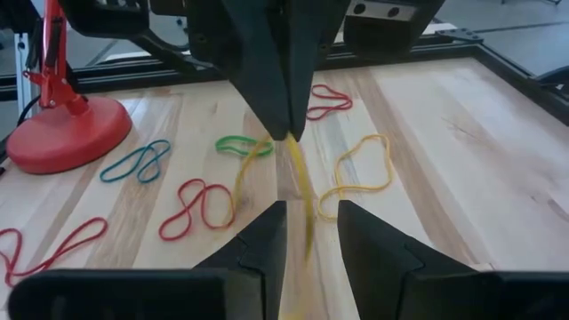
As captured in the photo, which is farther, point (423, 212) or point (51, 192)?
point (51, 192)

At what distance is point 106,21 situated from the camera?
142mm

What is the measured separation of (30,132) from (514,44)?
327.5cm

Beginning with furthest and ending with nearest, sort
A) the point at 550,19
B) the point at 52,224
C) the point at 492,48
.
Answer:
1. the point at 550,19
2. the point at 492,48
3. the point at 52,224

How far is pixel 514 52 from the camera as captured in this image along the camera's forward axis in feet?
7.73

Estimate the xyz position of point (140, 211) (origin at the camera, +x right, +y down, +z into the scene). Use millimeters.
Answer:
(-151, 51, 299)

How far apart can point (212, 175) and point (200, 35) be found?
220 millimetres

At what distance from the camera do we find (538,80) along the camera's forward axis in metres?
0.39

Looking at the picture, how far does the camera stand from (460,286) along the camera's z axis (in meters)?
0.04

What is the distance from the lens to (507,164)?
12.22 inches

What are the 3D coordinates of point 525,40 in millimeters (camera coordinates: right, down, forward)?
(2109, -1067, 2520)

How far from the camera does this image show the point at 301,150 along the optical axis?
0.35 m

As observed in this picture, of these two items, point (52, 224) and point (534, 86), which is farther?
point (534, 86)

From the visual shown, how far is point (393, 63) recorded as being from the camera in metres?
0.51

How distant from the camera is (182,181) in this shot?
0.33 m

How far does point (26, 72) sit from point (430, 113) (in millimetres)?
513

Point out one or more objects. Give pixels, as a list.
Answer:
- thin yellow rubber band [308, 204]

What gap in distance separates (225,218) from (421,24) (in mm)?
227
